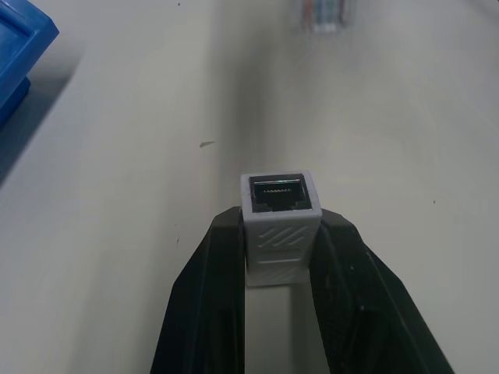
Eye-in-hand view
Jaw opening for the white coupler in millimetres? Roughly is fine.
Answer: 20 millimeters
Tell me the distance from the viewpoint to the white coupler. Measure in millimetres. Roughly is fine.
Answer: 85 millimeters
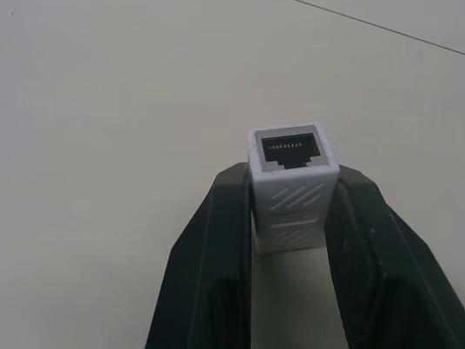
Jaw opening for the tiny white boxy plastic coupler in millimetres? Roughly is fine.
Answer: 19 millimeters
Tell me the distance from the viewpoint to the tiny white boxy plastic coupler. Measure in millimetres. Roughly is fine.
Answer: 81 millimeters
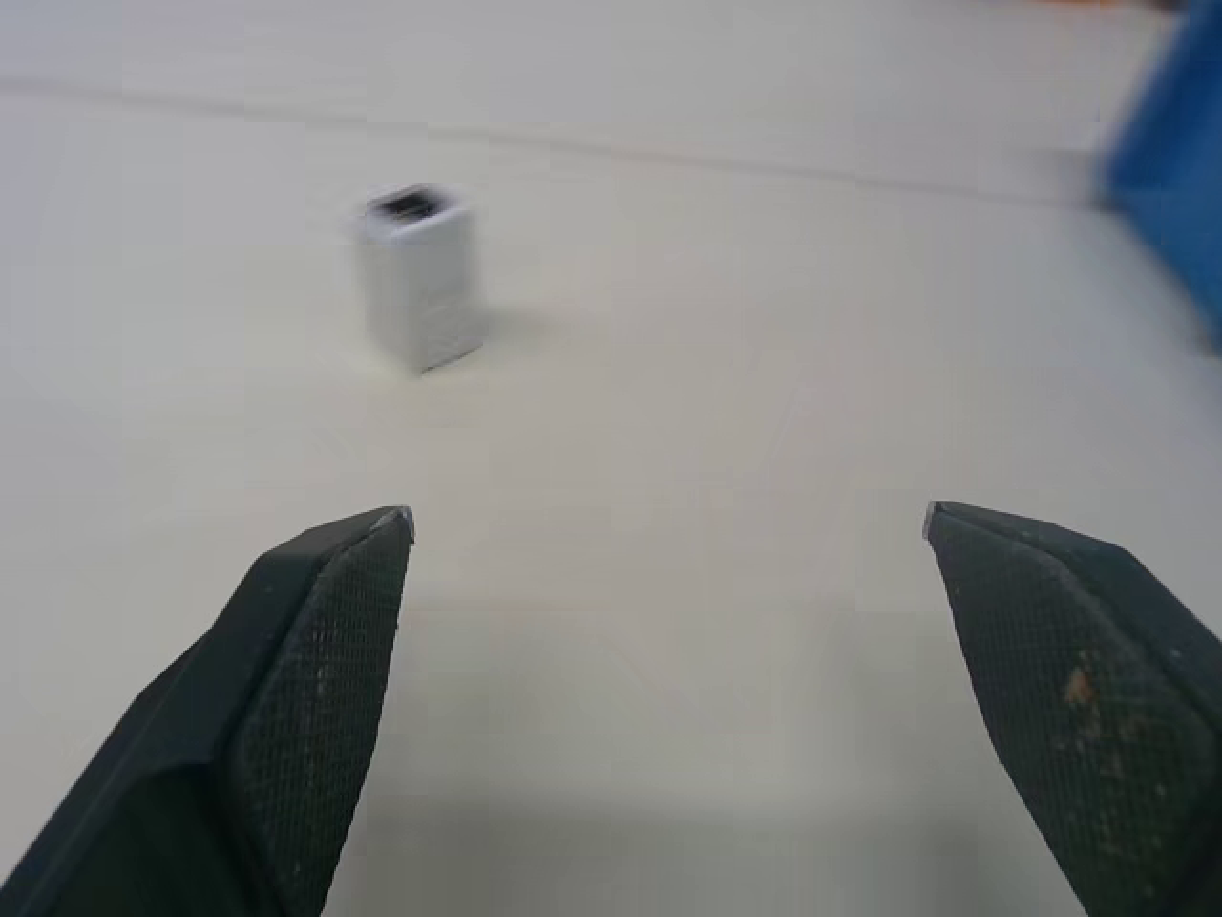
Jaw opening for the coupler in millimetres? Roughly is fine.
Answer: 25 millimeters
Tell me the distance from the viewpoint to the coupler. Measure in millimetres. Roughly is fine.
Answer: 157 millimeters
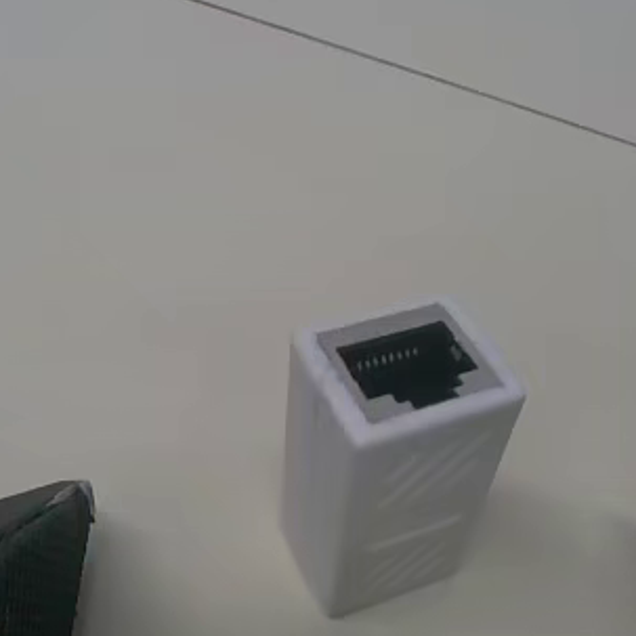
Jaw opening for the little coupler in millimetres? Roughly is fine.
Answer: 25 millimeters
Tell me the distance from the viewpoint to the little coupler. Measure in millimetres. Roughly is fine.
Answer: 85 millimeters
